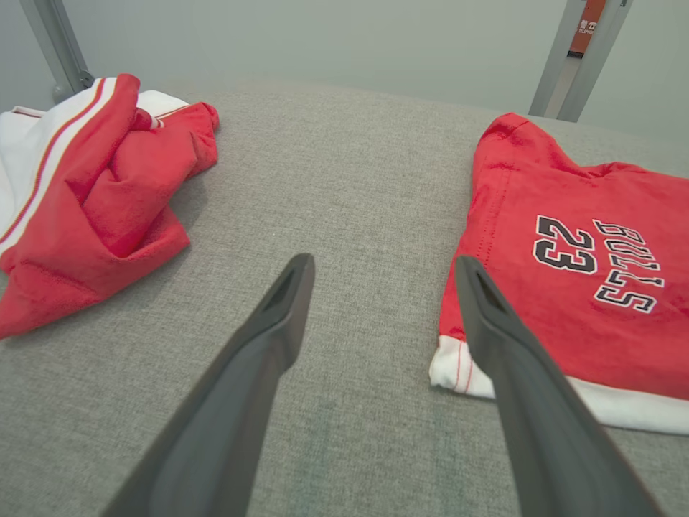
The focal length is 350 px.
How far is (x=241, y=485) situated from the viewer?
0.07 m

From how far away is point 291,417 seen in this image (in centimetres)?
15.0

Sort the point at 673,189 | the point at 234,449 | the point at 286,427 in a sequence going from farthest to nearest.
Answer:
the point at 673,189
the point at 286,427
the point at 234,449

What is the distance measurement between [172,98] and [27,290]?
0.23 meters

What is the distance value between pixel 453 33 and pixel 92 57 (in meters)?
0.76

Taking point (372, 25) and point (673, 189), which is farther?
point (372, 25)

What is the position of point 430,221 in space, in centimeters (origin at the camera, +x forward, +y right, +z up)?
(22.3, 5.6, 2.4)

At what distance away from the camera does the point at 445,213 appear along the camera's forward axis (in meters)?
0.23

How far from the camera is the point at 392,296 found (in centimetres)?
18.5

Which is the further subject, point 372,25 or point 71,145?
point 372,25

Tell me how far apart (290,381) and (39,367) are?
0.374 feet

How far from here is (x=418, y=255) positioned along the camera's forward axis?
20.3cm

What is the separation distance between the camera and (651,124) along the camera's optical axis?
23.72 inches

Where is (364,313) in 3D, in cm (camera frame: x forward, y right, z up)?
(17.8, 1.1, -2.8)

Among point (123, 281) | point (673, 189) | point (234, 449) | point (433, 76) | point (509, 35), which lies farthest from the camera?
point (433, 76)

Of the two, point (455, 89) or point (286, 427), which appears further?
point (455, 89)

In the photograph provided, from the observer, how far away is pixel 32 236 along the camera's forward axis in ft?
0.55

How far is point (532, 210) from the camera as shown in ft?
0.64

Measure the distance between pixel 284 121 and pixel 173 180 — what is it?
155 mm

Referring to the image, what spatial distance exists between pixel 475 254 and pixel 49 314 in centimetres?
20.4

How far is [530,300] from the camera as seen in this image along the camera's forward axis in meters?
0.16

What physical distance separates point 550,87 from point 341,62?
0.40 m

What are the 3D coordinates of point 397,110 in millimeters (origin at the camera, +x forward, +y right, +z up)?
(358, 56, 155)
